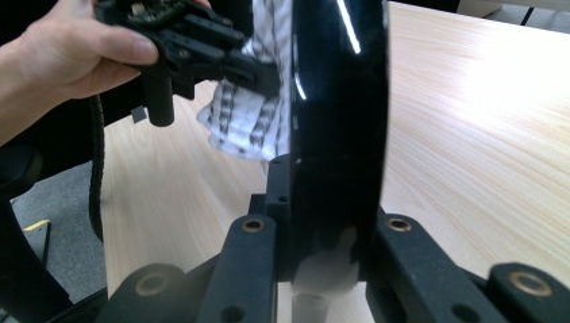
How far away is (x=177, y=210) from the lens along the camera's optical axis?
30.4 centimetres

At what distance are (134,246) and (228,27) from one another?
21.9 cm

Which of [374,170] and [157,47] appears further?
[157,47]

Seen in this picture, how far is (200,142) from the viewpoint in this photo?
1.252 ft

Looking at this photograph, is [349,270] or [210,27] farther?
[210,27]

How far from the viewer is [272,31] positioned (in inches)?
7.57

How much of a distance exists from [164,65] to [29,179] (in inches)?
9.82

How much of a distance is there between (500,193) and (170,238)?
29.2 cm

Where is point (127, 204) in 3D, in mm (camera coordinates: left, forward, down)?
(176, 326, 48)

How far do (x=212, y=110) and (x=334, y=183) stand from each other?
19.3 centimetres

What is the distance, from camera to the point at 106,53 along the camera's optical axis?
0.19 m

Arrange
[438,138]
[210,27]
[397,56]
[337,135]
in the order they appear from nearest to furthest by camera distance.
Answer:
[337,135], [210,27], [438,138], [397,56]

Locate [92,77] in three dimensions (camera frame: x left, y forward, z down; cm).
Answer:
(15.5, 23.4, -6.8)

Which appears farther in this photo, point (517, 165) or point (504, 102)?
point (504, 102)

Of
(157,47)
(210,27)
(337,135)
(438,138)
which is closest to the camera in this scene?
(337,135)

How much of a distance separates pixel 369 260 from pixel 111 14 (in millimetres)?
218

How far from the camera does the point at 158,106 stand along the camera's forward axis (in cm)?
26.6

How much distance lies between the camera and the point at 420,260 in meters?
0.06

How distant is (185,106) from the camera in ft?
1.51

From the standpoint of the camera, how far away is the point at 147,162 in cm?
37.5

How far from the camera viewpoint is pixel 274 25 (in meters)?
0.19

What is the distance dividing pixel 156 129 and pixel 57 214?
4.446 ft

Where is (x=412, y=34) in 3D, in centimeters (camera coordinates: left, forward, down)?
(-20.4, 46.7, -20.3)
